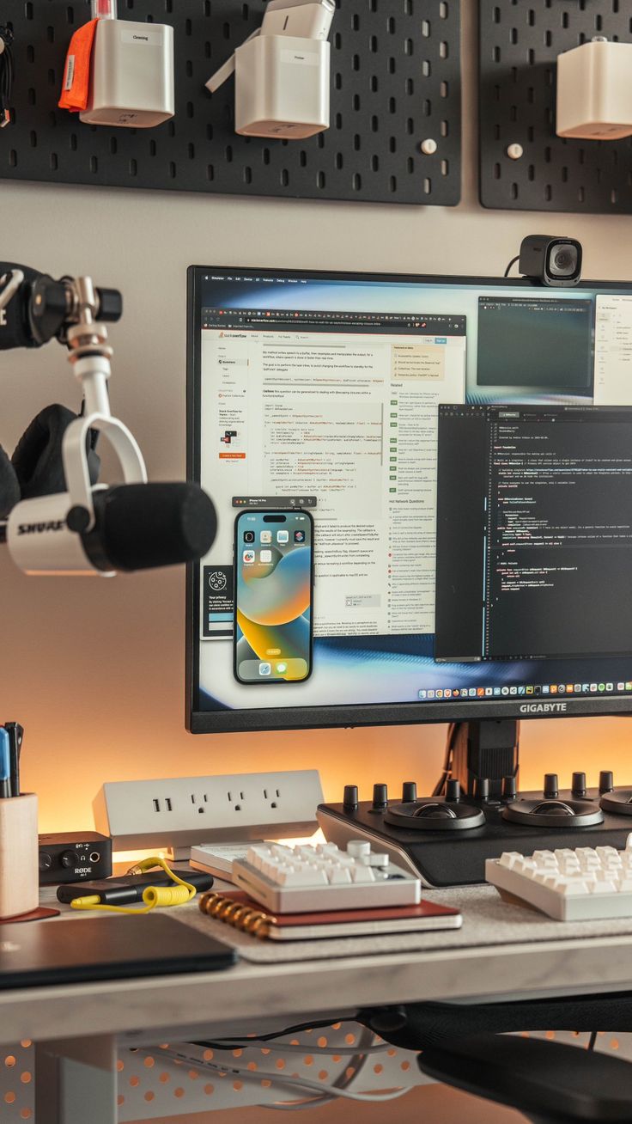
Tell me the distance from the viewpoint to the microphone @ (149,526). Roughly is fine. Answer in a sentence. Answer: The microphone @ (149,526) has a depth from the camera of 124 centimetres.
Which one is farther, camera-wise: the white keyboard @ (324,878) or the spot at (397,15)? Answer in a sentence. Answer: Given the white keyboard @ (324,878) and the spot at (397,15), the farther one from the lens is the spot at (397,15).
What's the camera depth reading for the spot at (303,960)? Roughly is fine. Answer in a sentence. Answer: From where the picture was taken, the spot at (303,960) is about 136 centimetres away.
How distant is the microphone @ (149,526) from the red notebook @ (325,919)? Roughly is fine. Answer in a sentence. Answer: The straight-line distance between the red notebook @ (325,919) and the microphone @ (149,526) is 33 centimetres.
Which is farther from the spot the photo was taken from, the spot at (227,298) or the red notebook @ (325,919)? Answer in a sentence. Answer: Of the spot at (227,298) and the red notebook @ (325,919), the more remote from the camera is the spot at (227,298).
What's the range from the camera to the spot at (521,612)? Roughly is fine. Answer in a sentence. Answer: The spot at (521,612) is at a depth of 177 centimetres.
